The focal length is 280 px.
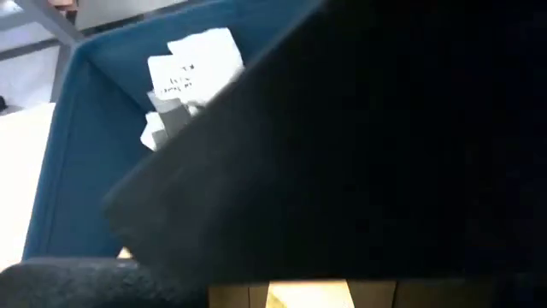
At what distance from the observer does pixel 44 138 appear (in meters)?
0.366

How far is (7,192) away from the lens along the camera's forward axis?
0.344 meters

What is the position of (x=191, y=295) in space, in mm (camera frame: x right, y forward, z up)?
(-11, 37, -19)

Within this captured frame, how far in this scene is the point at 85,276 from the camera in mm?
35

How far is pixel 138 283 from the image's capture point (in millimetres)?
36

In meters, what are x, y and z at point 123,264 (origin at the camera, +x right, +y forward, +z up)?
(-0.020, 0.036, -0.014)

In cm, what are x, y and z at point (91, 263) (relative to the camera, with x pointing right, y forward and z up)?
(-2.4, 3.6, -1.4)

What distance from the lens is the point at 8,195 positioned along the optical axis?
1.122 feet

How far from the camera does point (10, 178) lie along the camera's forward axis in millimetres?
350

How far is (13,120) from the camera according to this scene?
1.280 ft

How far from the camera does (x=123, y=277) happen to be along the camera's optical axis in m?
0.035

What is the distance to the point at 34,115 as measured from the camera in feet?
1.264
